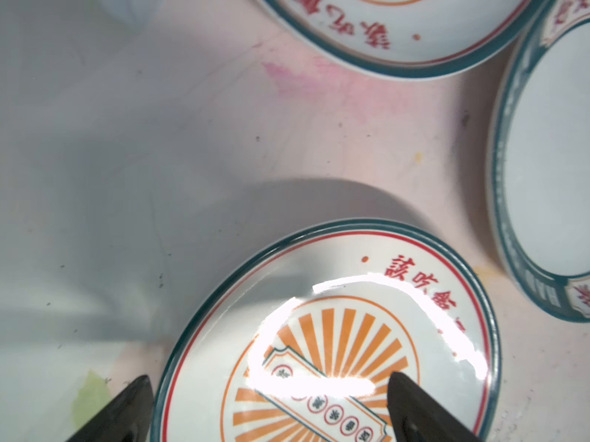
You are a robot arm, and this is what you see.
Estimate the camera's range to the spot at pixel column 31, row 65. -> It's 3.3 inches away.
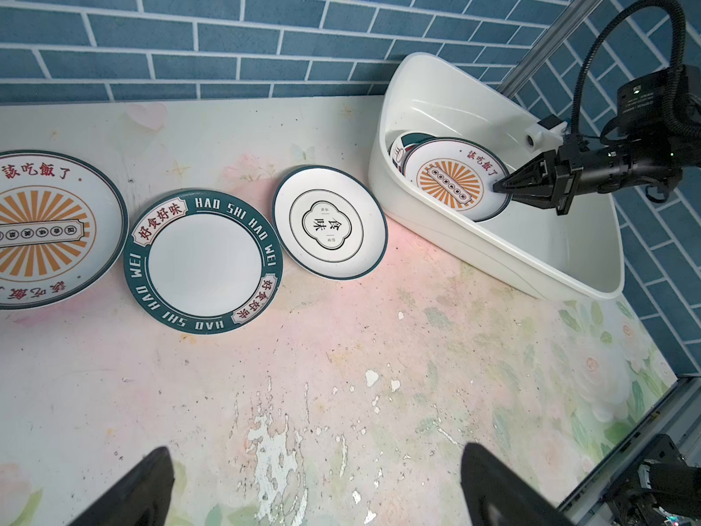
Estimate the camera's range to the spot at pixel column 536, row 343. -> It's 20.8 inches away.
